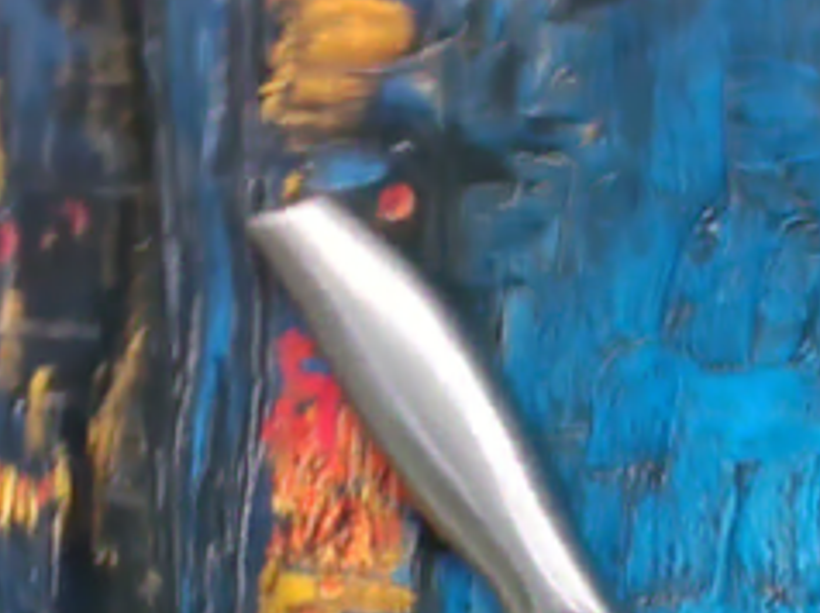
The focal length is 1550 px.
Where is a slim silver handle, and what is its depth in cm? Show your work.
Location: (418, 387)
Endpoints: (387, 454), (495, 386)
Apparent size = sqrt((495 - 387)**2 + (454 - 386)**2) = 128 px
True size ~ 2.9 cm
Distance = focal length * true size / apparent size = 1550 * 2.9 / 128 = 35.1 cm
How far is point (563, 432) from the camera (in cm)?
35.4
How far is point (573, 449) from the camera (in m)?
0.354
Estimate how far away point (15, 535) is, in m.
0.365
